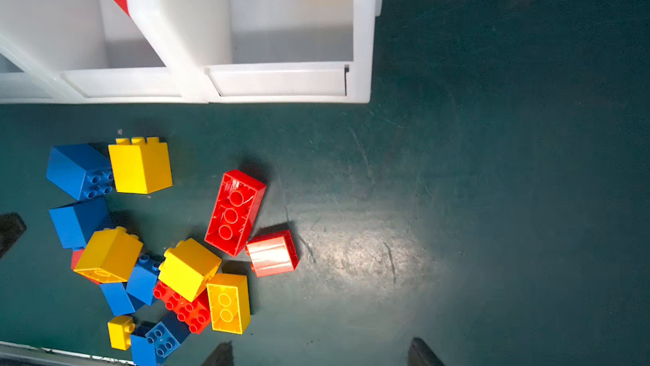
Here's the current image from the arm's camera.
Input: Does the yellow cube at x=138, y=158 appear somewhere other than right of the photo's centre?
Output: yes
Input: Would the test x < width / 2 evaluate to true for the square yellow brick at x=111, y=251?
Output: yes
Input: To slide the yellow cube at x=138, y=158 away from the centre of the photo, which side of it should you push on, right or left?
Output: right
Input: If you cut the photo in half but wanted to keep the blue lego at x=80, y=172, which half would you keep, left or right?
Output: left
